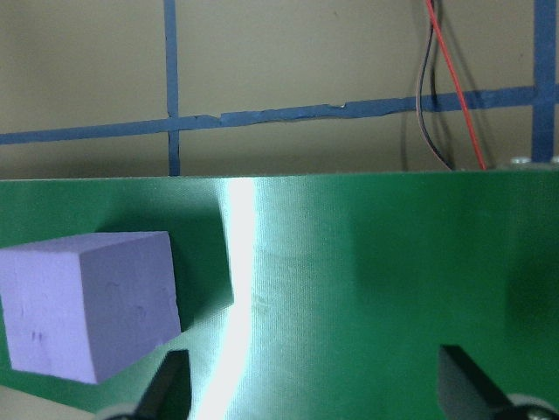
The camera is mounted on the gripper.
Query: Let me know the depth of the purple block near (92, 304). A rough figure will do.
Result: 0.18 metres
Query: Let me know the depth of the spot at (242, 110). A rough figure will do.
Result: 0.28 metres
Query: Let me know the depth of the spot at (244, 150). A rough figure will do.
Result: 0.28 metres
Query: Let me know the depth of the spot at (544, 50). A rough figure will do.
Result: 0.21 metres
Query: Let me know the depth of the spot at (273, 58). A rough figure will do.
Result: 0.27 metres
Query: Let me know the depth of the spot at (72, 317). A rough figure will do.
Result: 0.18 metres
